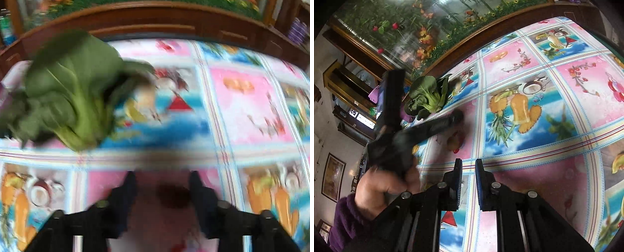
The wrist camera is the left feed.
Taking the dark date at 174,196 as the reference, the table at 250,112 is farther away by 0.05 m.
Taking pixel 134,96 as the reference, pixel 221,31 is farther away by 0.60 m.
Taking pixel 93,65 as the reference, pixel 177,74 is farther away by 0.09 m.
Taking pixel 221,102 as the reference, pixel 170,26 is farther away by 0.60 m.
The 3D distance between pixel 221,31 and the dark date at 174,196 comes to 1.04 m.
